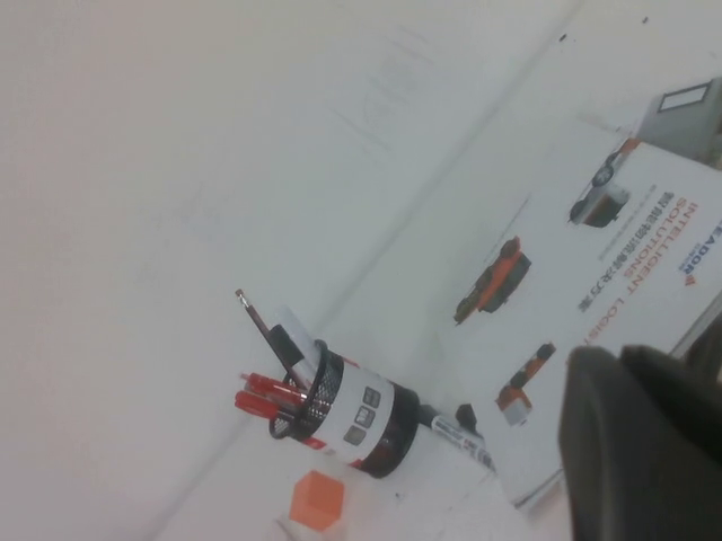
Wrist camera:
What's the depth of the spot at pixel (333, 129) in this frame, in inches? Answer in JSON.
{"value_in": 32.6}
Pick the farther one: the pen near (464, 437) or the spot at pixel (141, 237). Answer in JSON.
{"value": "spot at pixel (141, 237)"}
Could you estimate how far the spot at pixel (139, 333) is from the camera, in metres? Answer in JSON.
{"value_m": 0.943}
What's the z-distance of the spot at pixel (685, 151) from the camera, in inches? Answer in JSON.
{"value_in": 16.7}
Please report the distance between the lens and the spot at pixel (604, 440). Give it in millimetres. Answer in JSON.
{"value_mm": 94}
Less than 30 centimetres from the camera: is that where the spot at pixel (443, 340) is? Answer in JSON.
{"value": false}
